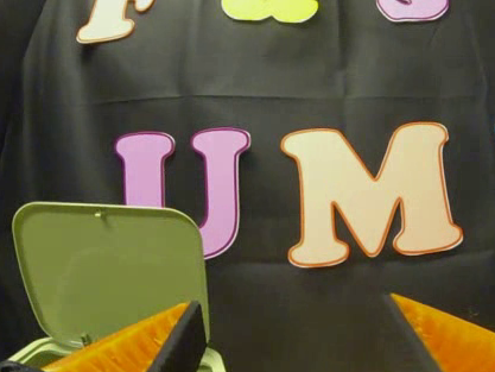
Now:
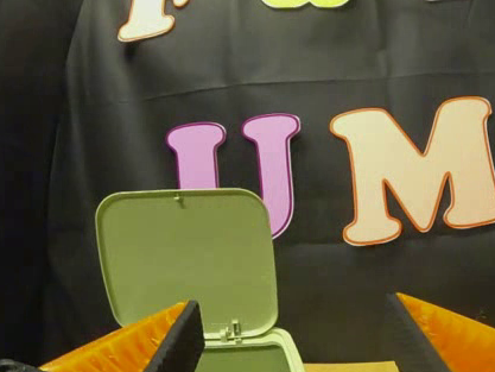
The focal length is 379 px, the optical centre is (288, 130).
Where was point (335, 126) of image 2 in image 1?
[286, 145]
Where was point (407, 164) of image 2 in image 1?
[358, 187]
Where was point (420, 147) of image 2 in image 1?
[373, 171]
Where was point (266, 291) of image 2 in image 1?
hidden
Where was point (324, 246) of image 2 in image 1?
[268, 266]
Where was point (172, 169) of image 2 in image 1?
[119, 177]
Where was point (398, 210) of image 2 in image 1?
[346, 234]
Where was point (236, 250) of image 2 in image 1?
[165, 269]
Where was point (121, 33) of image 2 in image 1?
[80, 35]
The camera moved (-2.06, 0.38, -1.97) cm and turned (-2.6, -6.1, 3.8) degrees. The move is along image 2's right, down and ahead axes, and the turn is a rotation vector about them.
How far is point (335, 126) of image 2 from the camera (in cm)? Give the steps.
Same point in image 1: (286, 145)
Lens distortion: small
Corrected for the turn = (286, 145) rotated by (2.6, 6.1, -3.8) degrees = (327, 127)
Shift in x = 327 - 335 = -8 px, too small to triangulate
Depth: about 75.6 cm
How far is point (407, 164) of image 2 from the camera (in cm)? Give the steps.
Same point in image 1: (358, 187)
Lens distortion: too large to triangulate
Depth: about 71.7 cm
